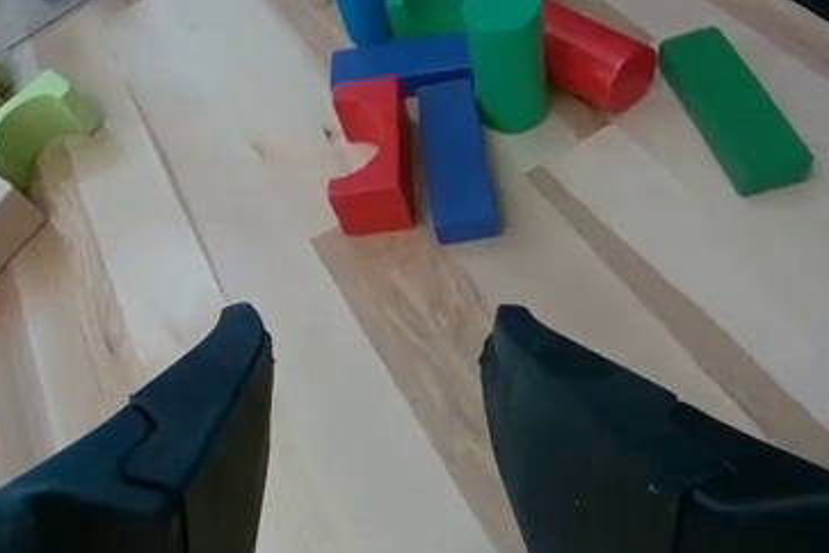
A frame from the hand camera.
In camera-relative terms, what left/right, up/down and forward/back movement carries the green bar at (752, 140) to the position of the red cylinder at (601, 62)?
left: 4.6 cm; up: 3.3 cm; forward: 2.4 cm
right or left: where does the green bar at (752, 140) have to go to get to the red arch block at (368, 195)?
left
Up or down in the image: which way must the red arch block at (368, 195) move to reach the red cylinder at (601, 62)?
up
gripper goes 8.1 cm forward, fingertips short of the red arch block at (368, 195)? Write 1 for yes and 0 for no.
1
